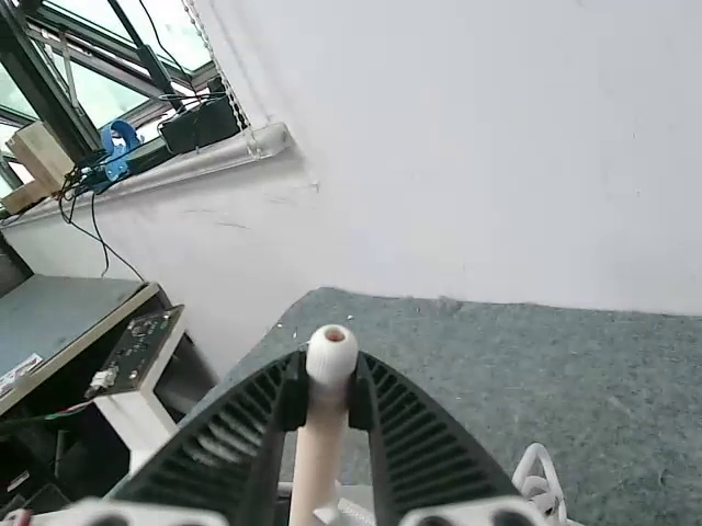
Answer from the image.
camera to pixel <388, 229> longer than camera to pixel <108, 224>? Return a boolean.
false

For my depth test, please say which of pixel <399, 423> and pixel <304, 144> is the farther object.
Pixel <304, 144> is the farther one.

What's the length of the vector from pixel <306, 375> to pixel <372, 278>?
Just about 57.3 cm.

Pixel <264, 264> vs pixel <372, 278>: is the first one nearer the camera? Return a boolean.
false

